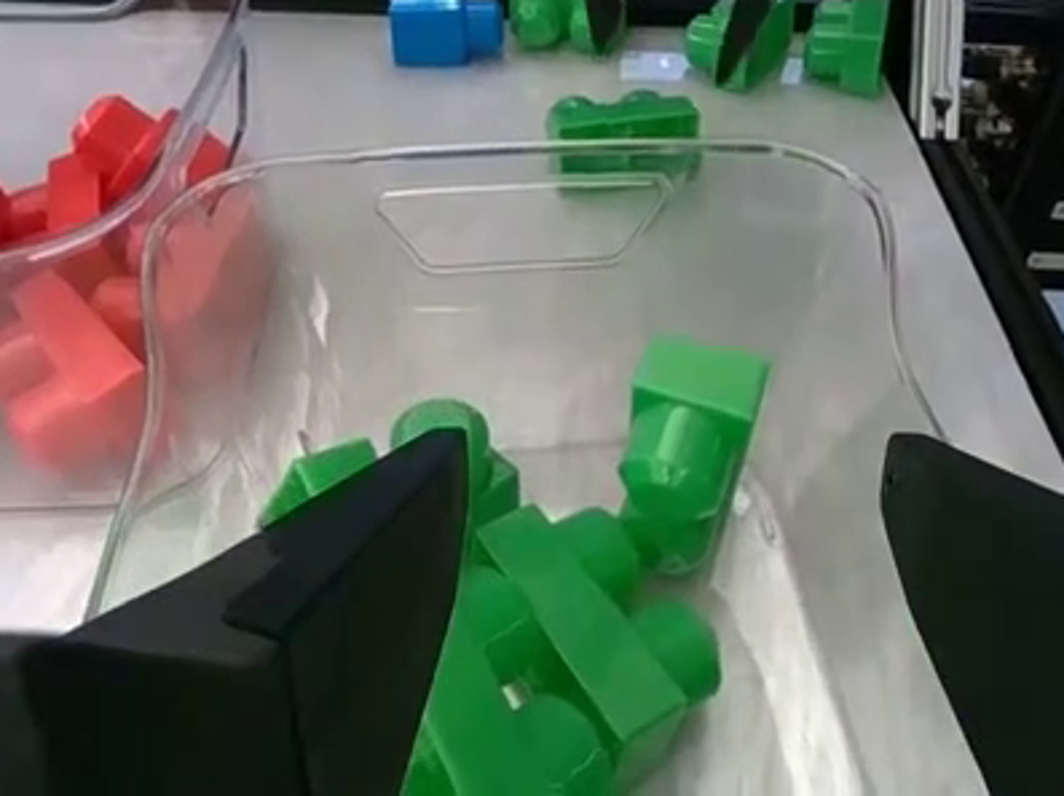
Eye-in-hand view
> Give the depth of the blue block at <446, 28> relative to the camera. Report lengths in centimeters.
45.3 centimeters
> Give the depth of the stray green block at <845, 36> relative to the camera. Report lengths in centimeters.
44.7 centimeters
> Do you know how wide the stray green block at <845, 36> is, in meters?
0.038 meters
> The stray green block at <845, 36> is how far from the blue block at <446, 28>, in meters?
0.207 meters
